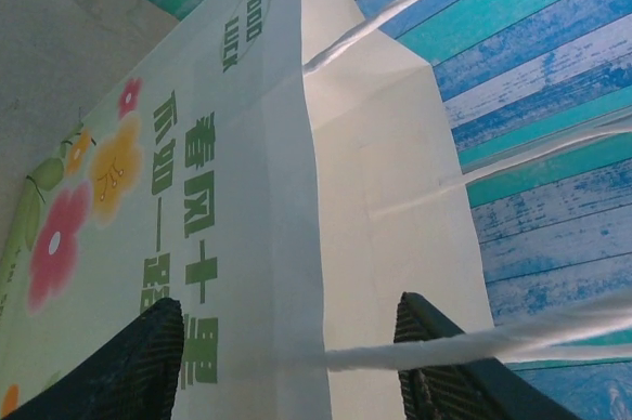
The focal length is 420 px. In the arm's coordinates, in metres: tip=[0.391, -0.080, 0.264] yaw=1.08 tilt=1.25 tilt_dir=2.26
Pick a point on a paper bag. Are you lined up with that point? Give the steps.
Paper bag: pixel (263, 182)
Going straight down, the gripper lands at: (272, 321)
Offset right in the image: about -0.002 m
Offset up in the image: about 0.039 m
Image right, in the arm's axes = (cos(yaw), sin(yaw)) = (cos(1.08), sin(1.08)) = (0.471, 0.882)
Image up, in the arm's axes = (-sin(yaw), cos(yaw)) = (-0.882, 0.471)
Move = offset right * image right + offset up * image up = -0.002 * (0.471, 0.882) + 0.039 * (-0.882, 0.471) = (-0.035, 0.017) m
Goal = tip + move = (0.391, -0.080) + (-0.035, 0.017) = (0.356, -0.063) m
Length of the move = sqrt((-0.035)^2 + 0.017^2) = 0.039 m
Lined up (within 0.02 m)? 0.039 >= 0.02, so no
